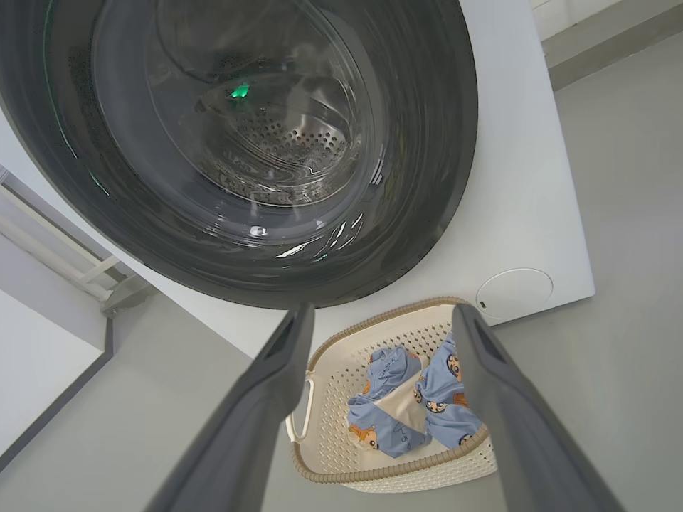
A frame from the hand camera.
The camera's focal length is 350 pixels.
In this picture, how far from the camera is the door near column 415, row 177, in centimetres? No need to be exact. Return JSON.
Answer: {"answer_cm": 36}
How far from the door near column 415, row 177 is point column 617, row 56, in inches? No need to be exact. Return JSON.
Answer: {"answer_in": 37}
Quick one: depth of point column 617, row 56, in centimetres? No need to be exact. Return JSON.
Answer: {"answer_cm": 85}
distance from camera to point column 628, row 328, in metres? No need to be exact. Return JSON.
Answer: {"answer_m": 0.44}
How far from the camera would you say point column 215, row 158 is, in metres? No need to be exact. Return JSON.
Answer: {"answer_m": 0.46}
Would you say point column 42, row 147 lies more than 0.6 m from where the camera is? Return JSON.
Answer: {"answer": false}
